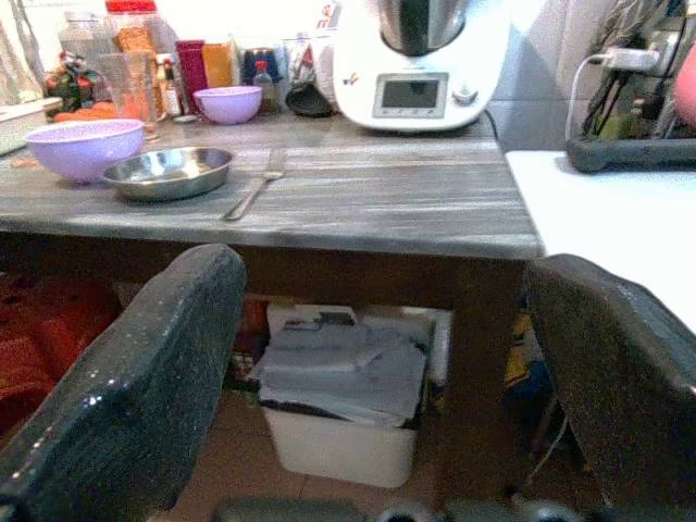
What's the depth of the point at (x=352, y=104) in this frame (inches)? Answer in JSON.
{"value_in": 29.3}
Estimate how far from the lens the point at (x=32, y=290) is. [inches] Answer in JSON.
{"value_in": 33.4}
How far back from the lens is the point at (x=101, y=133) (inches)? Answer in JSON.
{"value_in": 24.9}
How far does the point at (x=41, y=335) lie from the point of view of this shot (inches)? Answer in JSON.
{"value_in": 29.8}
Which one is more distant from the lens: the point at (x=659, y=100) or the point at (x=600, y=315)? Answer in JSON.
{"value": "point at (x=659, y=100)"}
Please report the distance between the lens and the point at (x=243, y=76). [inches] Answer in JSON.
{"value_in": 39.2}
